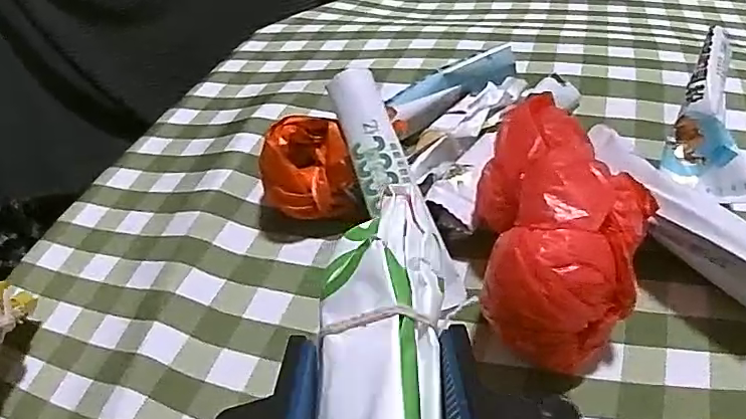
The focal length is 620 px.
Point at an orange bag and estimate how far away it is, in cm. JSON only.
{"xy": [307, 172], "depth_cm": 23.1}
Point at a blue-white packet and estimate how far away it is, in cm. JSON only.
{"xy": [704, 158], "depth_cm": 20.8}
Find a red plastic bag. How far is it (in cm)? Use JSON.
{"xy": [558, 280], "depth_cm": 15.5}
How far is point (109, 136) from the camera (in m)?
1.427
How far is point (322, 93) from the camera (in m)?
0.319
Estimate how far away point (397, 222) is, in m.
0.130
